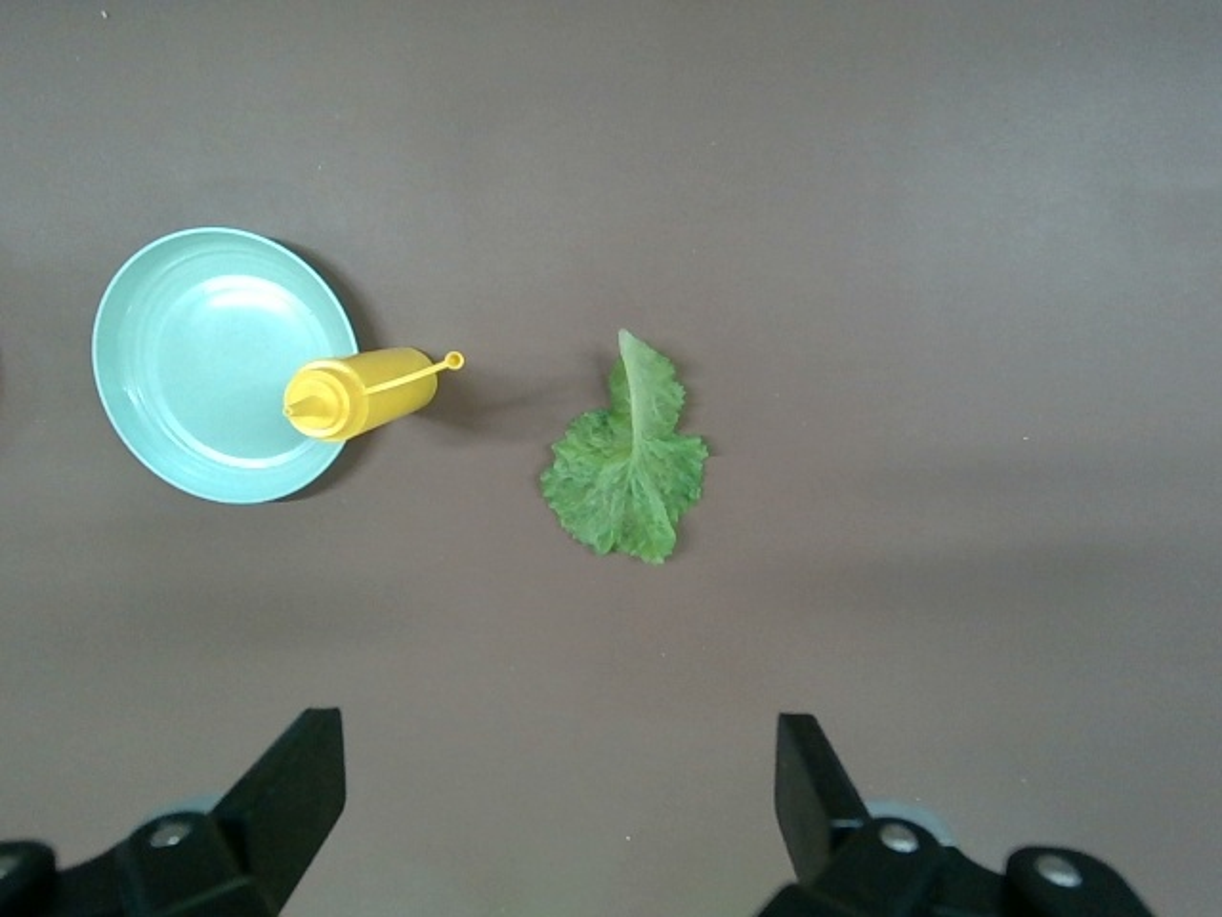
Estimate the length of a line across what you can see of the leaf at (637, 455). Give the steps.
True size ≈ 14.1 cm
Edge pixels: (585, 544), (679, 384)
Size in the image = √((679 − 585)² + (544 − 384)²) = 186 px
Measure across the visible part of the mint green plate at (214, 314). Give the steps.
True size ≈ 19.7 cm
Edge pixels: (200, 496), (241, 232)
Size in the image = √((241 − 200)² + (496 − 232)²) = 267 px
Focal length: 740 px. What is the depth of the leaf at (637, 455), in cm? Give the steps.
Depth = focal length × true size ÷ size in the image = 740 × 14.1 ÷ 186 = 56.1 cm
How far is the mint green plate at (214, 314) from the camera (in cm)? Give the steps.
Depth = focal length × true size ÷ size in the image = 740 × 19.7 ÷ 267 = 54.6 cm
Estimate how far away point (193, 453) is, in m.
0.557
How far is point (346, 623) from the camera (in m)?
0.596
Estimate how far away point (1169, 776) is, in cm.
59.0
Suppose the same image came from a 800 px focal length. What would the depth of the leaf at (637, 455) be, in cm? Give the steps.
Depth = focal length × true size ÷ size in the image = 800 × 14.1 ÷ 186 = 60.6 cm
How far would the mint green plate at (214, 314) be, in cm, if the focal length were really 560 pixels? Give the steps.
Depth = focal length × true size ÷ size in the image = 560 × 19.7 ÷ 267 = 41.3 cm
